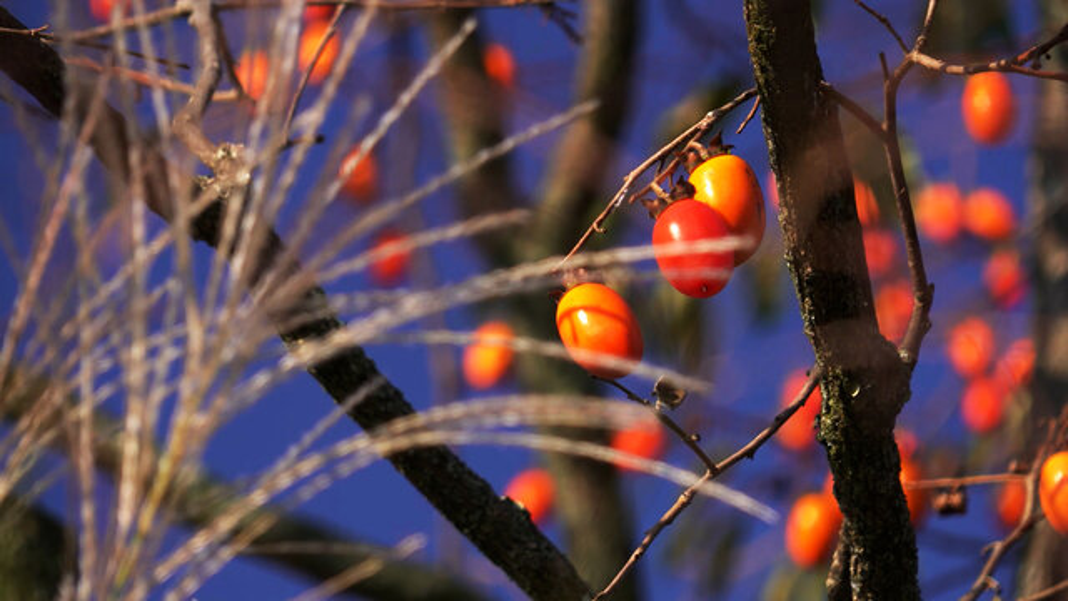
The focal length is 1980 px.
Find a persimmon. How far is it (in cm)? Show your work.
Pixel: (733, 199)
Opposite edges: (711, 157), (756, 247)
Apparent size = √((756 − 711)² + (247 − 157)²) = 101 px
True size ≈ 4.7 cm
Depth = focal length × true size ÷ apparent size = 1980 × 4.7 ÷ 101 = 92.1 cm
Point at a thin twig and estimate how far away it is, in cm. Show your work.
Pixel: (906, 217)
Opposite edges: (880, 54), (913, 364)
Apparent size = √((913 − 880)² + (364 − 54)²) = 312 px
True size ≈ 14.7 cm
Depth = focal length × true size ÷ apparent size = 1980 × 14.7 ÷ 312 = 93.3 cm
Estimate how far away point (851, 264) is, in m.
0.893
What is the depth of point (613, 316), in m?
0.938
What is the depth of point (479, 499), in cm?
104.5
